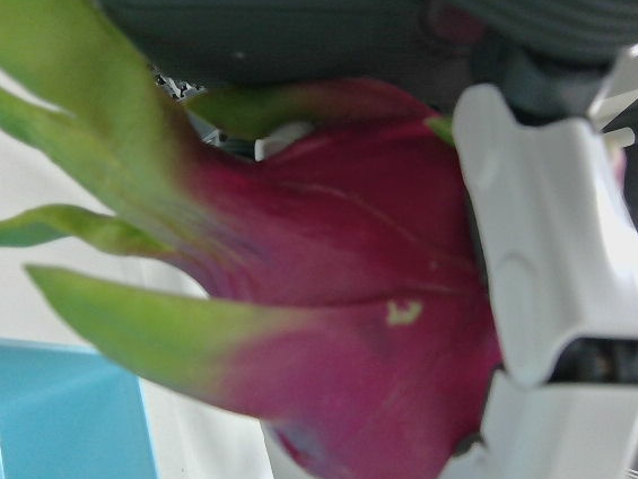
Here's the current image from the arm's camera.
Q1. Is the surface at (x=427, y=290) farther from the camera than the surface at (x=122, y=408), or is it the other way around? Use a full sentence.
A1. From the camera's viewpoint, the farther of the surface at (x=427, y=290) and the surface at (x=122, y=408) is the surface at (x=122, y=408).

Q2. Give me the range from the camera to the surface at (x=107, y=101). Use a full sentence.
A2. Seen from the camera, the surface at (x=107, y=101) lies at a depth of 0.089 metres.

Q3. Camera-to-surface at (x=489, y=112) range? Use a full sentence.
A3. The distance between the lens and the surface at (x=489, y=112) is 0.077 metres.

Q4. Is distance camera to the surface at (x=536, y=155) smaller than 0.05 metres? (Y/N)
A4. N.

Q5. camera to the surface at (x=584, y=220) distance pls
Use a full sentence.
A5. The surface at (x=584, y=220) is at a depth of 0.070 metres.

Q6. Between the surface at (x=536, y=155) and the surface at (x=314, y=12), what's the distance? Use a full sentence.
A6. A straight line from the surface at (x=536, y=155) to the surface at (x=314, y=12) would be 0.038 metres long.

Q7. I'd like the distance from the camera to the surface at (x=314, y=12). Use a full sentence.
A7. The photo places the surface at (x=314, y=12) at a depth of 0.077 metres.

